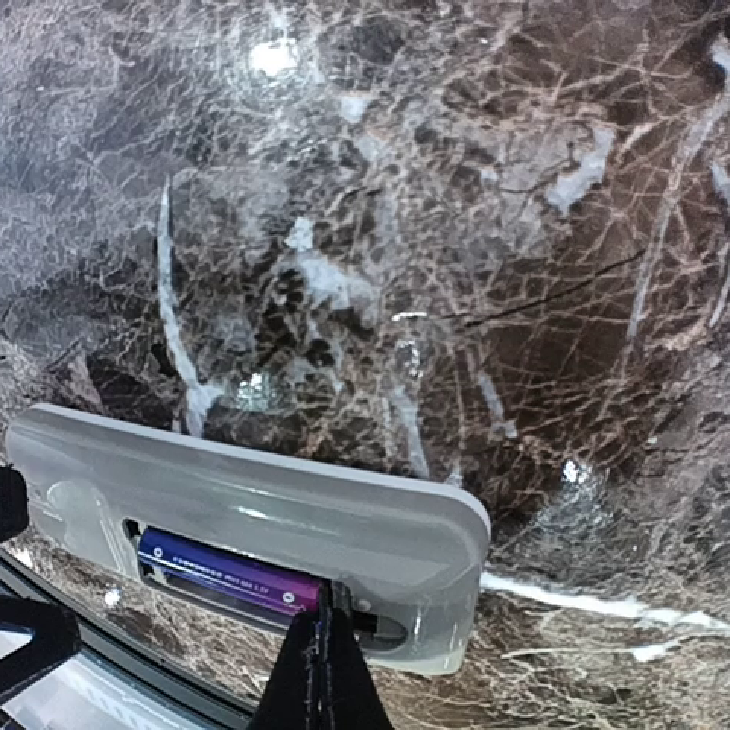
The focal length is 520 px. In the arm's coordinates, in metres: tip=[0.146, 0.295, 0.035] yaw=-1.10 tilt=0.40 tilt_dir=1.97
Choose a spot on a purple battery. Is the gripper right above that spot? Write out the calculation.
Purple battery: at (286, 592)
Where the gripper would land: (362, 549)
Error right in the image ≈ -0.008 m
Error up in the image ≈ 0.004 m
Image right, in the arm's axes = (cos(yaw), sin(yaw)) = (cos(-1.10), sin(-1.10)) = (0.454, -0.891)
Image up, in the arm's axes = (-sin(yaw), cos(yaw)) = (0.891, 0.454)
Move = error right * image right + error up * image up = -0.008 * (0.454, -0.891) + 0.004 * (0.891, 0.454) = (0.000, 0.009) m
Target = tip + move = (0.146, 0.295) + (0.000, 0.009) = (0.146, 0.304) m
Length of the move = sqrt(0.000^2 + 0.009^2) = 0.009 m
Lined up (within 0.02 m)? 0.009 < 0.02, so yes
